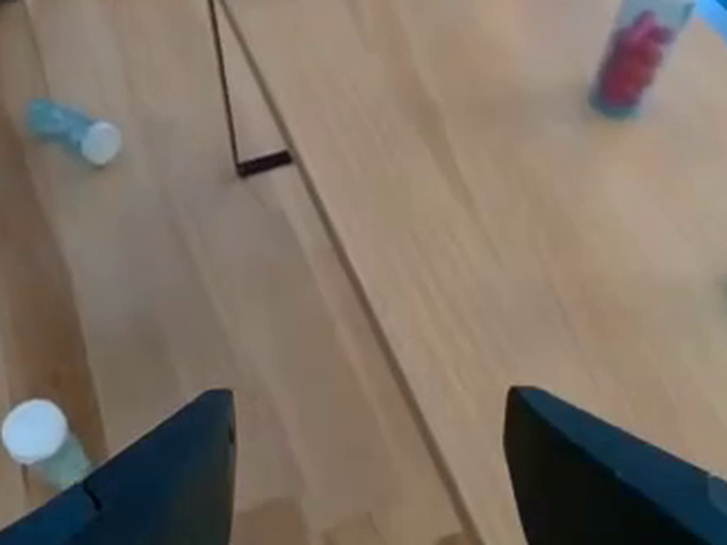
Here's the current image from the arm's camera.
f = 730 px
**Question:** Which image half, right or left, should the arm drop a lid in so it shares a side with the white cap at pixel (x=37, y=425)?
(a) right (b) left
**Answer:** b

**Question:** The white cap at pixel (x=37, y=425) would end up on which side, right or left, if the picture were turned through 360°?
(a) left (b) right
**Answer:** a

